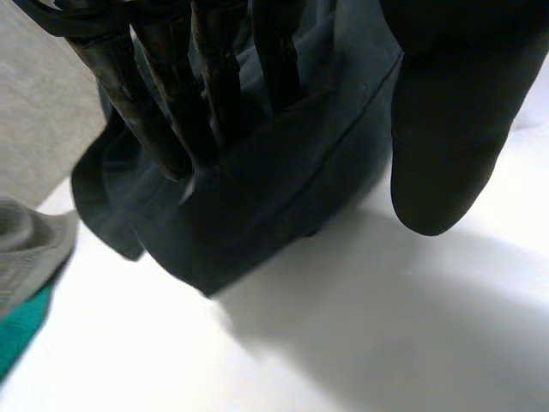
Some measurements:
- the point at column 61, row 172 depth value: 0.624 m
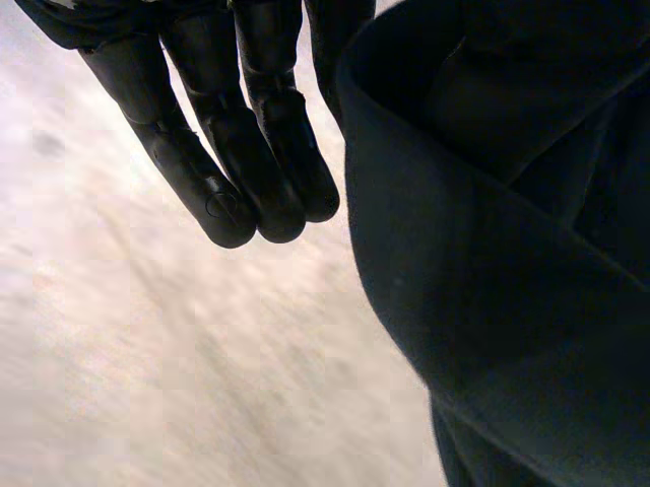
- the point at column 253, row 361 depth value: 0.634 m
